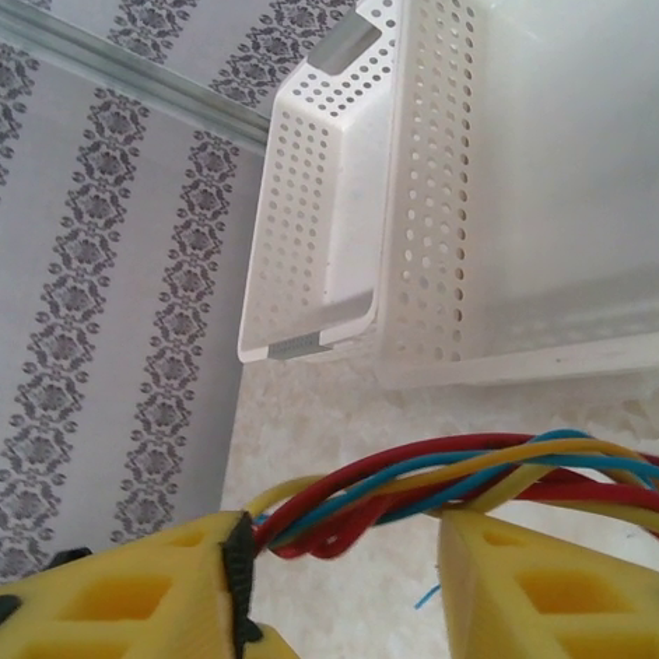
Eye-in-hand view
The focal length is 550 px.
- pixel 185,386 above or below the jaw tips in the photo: above
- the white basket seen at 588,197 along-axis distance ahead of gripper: 25.8 centimeters
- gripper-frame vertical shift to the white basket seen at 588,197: 0.1 centimeters up
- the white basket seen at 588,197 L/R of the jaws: right
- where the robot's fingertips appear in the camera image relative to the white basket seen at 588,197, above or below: below
